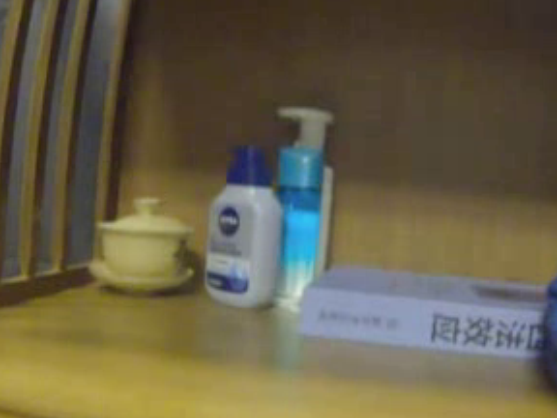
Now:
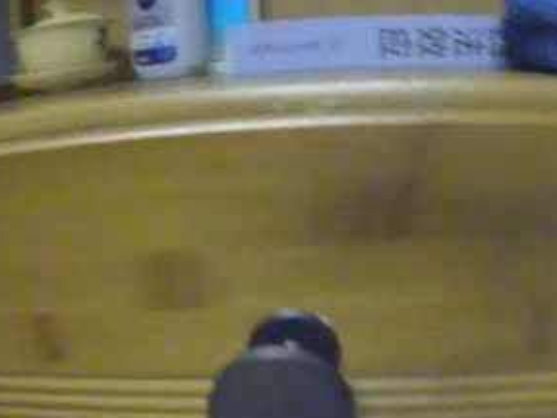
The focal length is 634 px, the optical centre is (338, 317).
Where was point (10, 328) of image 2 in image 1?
out of view
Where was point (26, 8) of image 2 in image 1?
[113, 179]
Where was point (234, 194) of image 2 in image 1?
out of view
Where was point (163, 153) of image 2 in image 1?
out of view
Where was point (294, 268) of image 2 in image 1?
out of view
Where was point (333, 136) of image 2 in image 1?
out of view
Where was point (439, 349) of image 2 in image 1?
out of view
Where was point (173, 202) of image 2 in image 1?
out of view
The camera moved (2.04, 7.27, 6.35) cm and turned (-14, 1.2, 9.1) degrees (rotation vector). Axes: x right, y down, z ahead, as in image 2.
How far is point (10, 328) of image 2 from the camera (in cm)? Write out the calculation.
Same point in image 1: out of view, so can't triangulate
Depth by eye ~ 19.2 cm
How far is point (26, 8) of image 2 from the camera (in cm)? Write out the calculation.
Same point in image 1: (113, 179)
Lens distortion: too large to triangulate
Depth by eye ~ 44.5 cm
